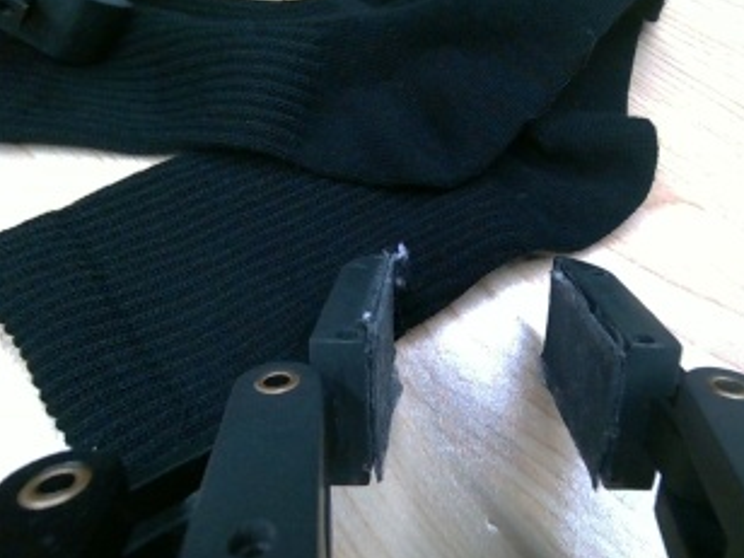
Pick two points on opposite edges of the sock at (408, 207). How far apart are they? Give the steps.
Physical span ≈ 13.4 cm
Edges: (30, 371), (624, 115)
Span in the image = √((624 - 30)² + (371 - 115)²) = 647 px
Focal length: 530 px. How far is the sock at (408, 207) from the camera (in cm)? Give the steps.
Distance from the camera = focal length · physical span / span in the image = 530 · 13.4 / 647 = 11.0 cm
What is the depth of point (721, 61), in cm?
15.6
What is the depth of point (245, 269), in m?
0.10
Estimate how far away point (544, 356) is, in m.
0.11
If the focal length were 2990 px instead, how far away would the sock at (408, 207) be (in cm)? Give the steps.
Distance from the camera = focal length · physical span / span in the image = 2990 · 13.4 / 647 = 61.9 cm
